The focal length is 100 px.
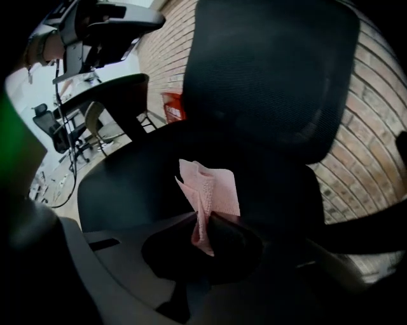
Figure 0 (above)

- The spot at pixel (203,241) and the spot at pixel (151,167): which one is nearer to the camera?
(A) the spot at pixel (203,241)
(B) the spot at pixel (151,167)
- A
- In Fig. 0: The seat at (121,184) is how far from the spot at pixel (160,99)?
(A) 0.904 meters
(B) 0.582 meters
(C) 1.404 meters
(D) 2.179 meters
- C
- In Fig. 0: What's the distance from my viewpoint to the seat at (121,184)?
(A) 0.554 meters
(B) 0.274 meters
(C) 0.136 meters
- C
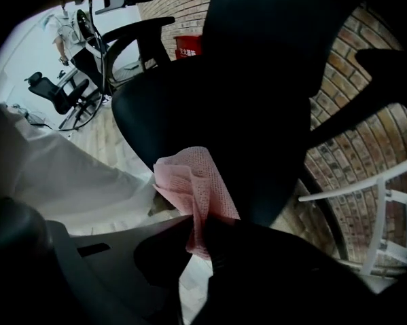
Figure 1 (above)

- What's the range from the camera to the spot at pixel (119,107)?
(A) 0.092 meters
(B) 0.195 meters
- B
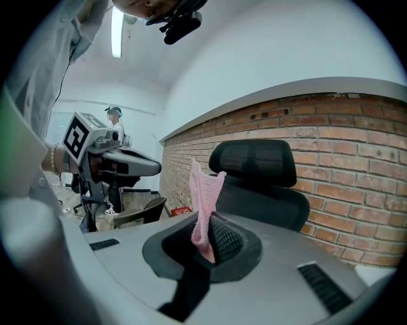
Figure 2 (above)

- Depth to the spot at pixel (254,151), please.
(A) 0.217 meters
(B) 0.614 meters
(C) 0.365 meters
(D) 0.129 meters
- C
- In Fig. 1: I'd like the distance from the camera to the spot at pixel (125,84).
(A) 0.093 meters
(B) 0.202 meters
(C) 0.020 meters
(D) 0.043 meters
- B
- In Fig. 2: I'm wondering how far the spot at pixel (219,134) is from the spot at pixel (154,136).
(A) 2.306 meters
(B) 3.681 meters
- A
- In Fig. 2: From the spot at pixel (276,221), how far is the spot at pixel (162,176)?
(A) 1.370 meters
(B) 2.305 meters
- B
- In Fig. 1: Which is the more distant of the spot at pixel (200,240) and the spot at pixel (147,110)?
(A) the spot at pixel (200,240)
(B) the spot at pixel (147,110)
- B
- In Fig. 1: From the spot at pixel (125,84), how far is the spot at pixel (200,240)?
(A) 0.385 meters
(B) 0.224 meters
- A
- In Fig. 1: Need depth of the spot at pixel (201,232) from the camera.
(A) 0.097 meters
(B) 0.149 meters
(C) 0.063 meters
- A
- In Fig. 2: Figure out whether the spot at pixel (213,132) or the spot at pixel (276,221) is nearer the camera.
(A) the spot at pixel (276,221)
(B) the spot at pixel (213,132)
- A
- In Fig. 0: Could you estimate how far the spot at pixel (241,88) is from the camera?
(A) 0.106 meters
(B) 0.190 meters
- B
